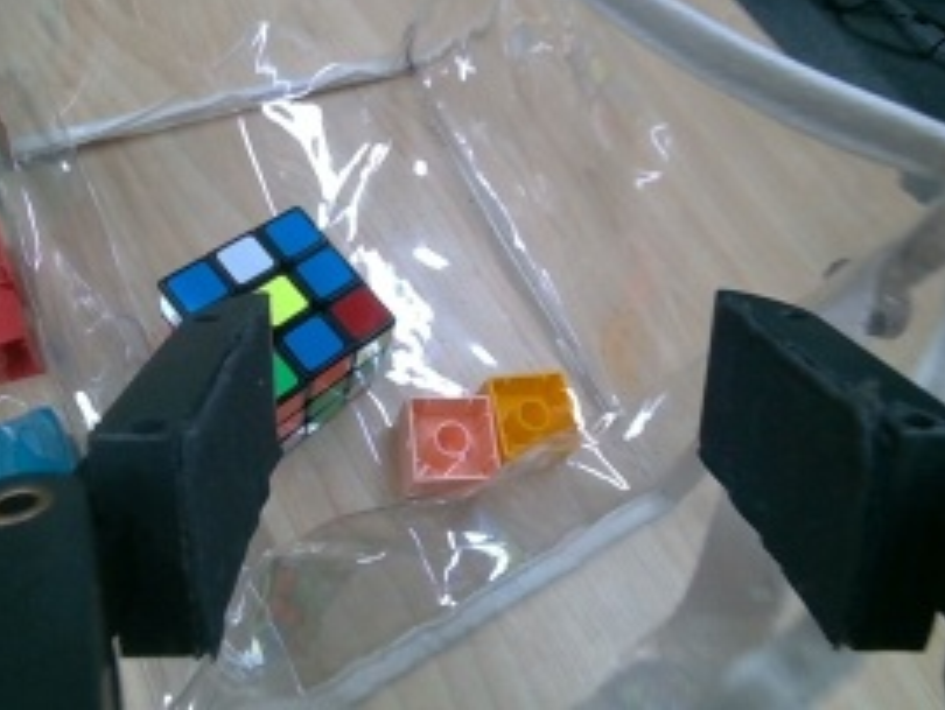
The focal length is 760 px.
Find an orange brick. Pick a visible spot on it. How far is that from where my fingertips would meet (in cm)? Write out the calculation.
Where the fingertips would meet: at (486, 334), depth ≈ 11.2 cm
Orange brick: at (537, 410), depth ≈ 28.9 cm
Forward = object depth − fingertip depth = 28.9 − 11.2 = 17.7 cm
Right of the fingertips ≈ 3.3 cm
Down from the fingertips ≈ 3.9 cm
Distance = √(forward² + right² + down²) = √(17.7² + 3.3² + 3.9²) = 18.4 cm
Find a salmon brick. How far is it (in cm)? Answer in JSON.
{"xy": [449, 445], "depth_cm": 27.2}
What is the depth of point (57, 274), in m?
0.29
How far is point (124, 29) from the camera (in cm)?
35.9
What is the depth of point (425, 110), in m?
0.38
